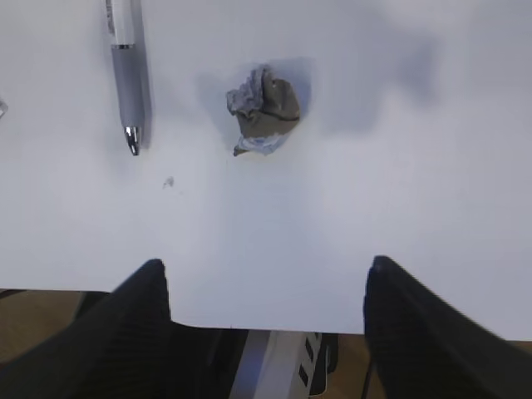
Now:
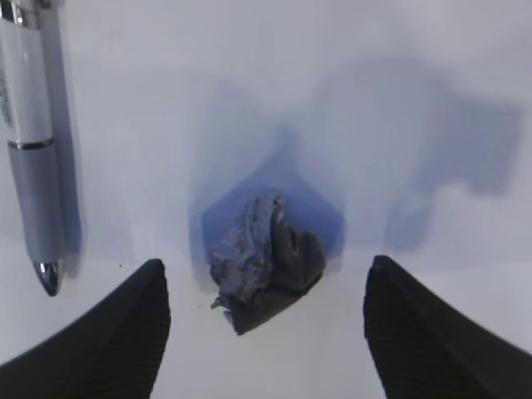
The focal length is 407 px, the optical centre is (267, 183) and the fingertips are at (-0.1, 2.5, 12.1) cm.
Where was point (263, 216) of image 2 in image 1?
[257, 77]
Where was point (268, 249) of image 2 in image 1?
[260, 92]
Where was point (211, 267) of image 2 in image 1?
[227, 103]
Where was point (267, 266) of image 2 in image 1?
[259, 100]
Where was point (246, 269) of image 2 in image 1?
[246, 100]
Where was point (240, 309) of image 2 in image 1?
[243, 118]
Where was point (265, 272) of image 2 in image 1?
[258, 103]
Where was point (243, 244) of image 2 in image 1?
[246, 92]
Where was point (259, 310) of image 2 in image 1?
[254, 119]
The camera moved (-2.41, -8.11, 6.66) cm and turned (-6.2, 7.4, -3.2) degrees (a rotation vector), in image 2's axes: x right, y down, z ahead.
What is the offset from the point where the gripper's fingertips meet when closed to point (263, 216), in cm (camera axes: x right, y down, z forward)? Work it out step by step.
Same point in image 1: (257, 77)
Lens distortion: small
Corrected for the turn = (257, 77) rotated by (6.2, -7.4, 3.2) degrees = (210, 25)
Parallax in y = 25 - 216 = -191 px
Pixels from centre = 25 - 183 = -158 px
Depth = (focal length * move down - pixels from centre * move ahead) / parallax = (407 * (-8.11) - (-158) * 6.66) / (-191) = (-3300.77 - (-1052.28)) / (-191) = -2248.49 / (-191) = 11.8 cm
Right of the camera = (x - centre x) * depth / focal length = (263 - 267) * 11.8 / 407 = -0.1 cm
Down from the camera = (y - centre y) * depth / focal length = (216 - 183) * 11.8 / 407 = 1.0 cm
From the fingertips = (right, down, depth) - fingertips = (-0.1, 1.0, 11.8) - (-0.1, 2.5, 12.1) = (0.0, -1.5, -0.3) cm
Is that point where the fingertips would close? maybe
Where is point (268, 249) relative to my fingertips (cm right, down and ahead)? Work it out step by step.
Same point in image 1: (260, 92)
Lens distortion: small
Corrected for the turn = (260, 92) rotated by (6.2, -7.4, 3.2) degrees = (213, 41)
Parallax in y = 41 - 249 = -208 px
Pixels from centre = 41 - 183 = -142 px
Depth = (focal length * move down - pixels from centre * move ahead) / parallax = (407 * (-8.11) - (-142) * 6.66) / (-208) = (-3300.77 - (-945.72)) / (-208) = -2355.05 / (-208) = 11.3 cm
Right of the camera = (x - centre x) * depth / focal length = (268 - 267) * 11.3 / 407 = 0.0 cm
Down from the camera = (y - centre y) * depth / focal length = (249 - 183) * 11.3 / 407 = 1.8 cm
From the fingertips = (right, down, depth) - fingertips = (0.0, 1.8, 11.3) - (-0.1, 2.5, 12.1) = (0.1, -0.7, -0.8) cm
Is that point where the fingertips would close? yes
